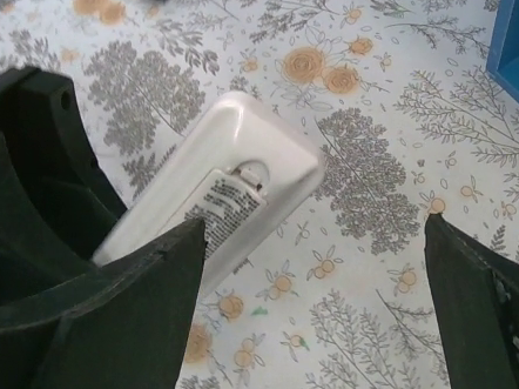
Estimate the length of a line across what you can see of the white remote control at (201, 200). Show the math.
Actual size ~ 4.6 cm
Opposite edges: (162, 169), (257, 245)
Apparent size = sqrt((257 - 162)**2 + (245 - 169)**2) = 122 px
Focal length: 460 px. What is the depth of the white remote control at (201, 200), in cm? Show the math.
Distance from the camera = focal length * actual size / apparent size = 460 * 4.6 / 122 = 17.3 cm
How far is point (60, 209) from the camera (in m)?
0.195
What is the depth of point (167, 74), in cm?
45.5
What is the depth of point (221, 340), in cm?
34.5
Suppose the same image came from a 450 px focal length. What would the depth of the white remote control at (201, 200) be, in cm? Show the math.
Distance from the camera = focal length * actual size / apparent size = 450 * 4.6 / 122 = 17.0 cm
